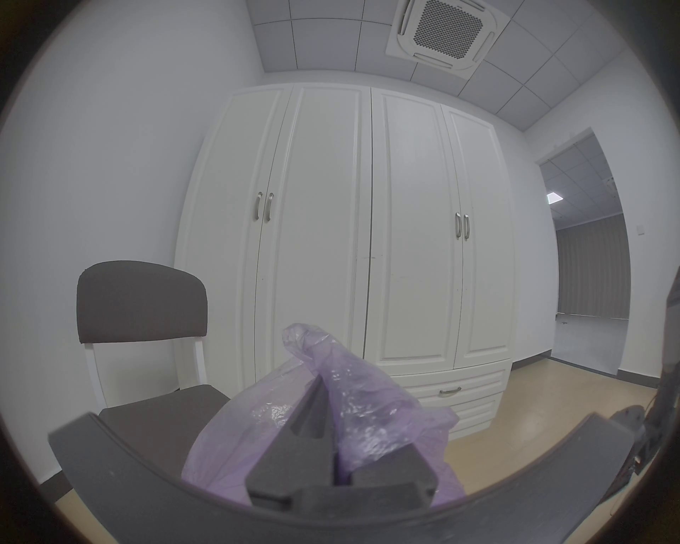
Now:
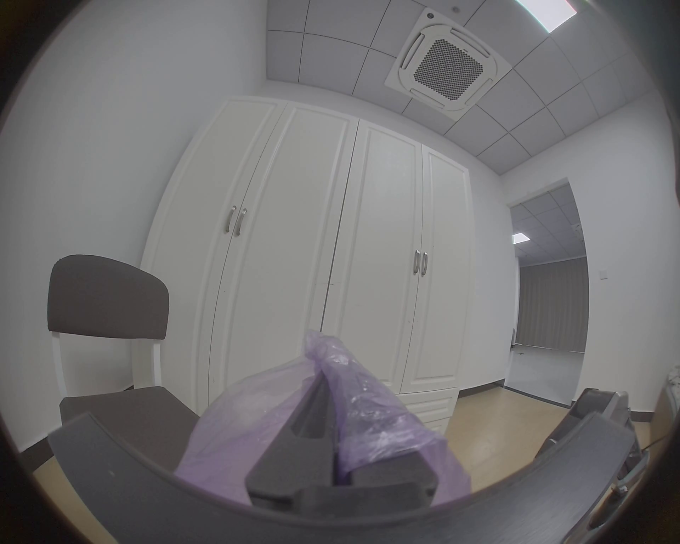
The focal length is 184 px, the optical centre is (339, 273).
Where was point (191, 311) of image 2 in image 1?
[231, 304]
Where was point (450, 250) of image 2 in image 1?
[490, 210]
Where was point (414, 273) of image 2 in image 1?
[457, 238]
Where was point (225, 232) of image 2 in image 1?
[255, 219]
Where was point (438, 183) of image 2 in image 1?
[466, 142]
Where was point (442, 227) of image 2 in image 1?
[478, 187]
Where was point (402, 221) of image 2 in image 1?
[436, 184]
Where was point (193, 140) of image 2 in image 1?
[206, 139]
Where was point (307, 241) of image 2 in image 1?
[341, 216]
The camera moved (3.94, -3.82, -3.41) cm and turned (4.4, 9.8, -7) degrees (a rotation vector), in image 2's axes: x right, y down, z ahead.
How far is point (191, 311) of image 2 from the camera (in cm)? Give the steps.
In image 1: (231, 304)
Lens distortion: too large to triangulate
Depth ≈ 56.1 cm
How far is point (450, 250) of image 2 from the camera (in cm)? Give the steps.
In image 1: (490, 210)
Lens distortion: too large to triangulate
Depth ≈ 85.3 cm
